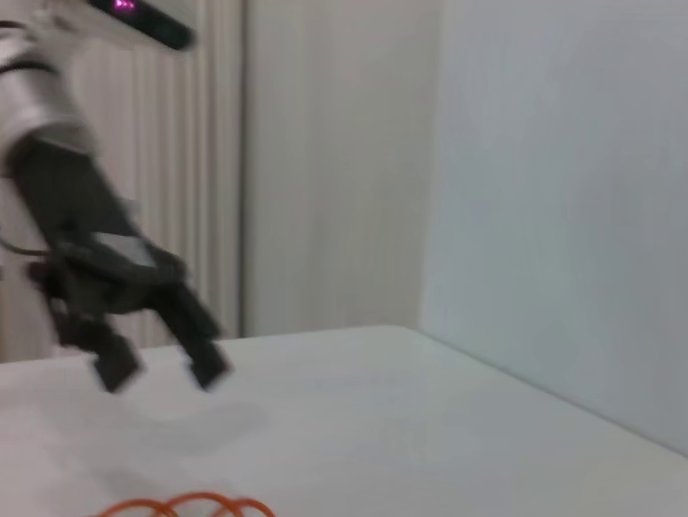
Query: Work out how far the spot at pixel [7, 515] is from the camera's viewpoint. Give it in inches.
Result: 18.8 inches
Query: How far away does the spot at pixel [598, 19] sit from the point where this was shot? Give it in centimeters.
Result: 64.1 centimeters
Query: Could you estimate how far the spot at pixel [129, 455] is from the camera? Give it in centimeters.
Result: 56.2 centimeters
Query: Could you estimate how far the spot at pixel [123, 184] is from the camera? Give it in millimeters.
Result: 1539 millimeters
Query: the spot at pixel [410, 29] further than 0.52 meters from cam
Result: yes
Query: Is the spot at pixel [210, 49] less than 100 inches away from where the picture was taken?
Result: yes
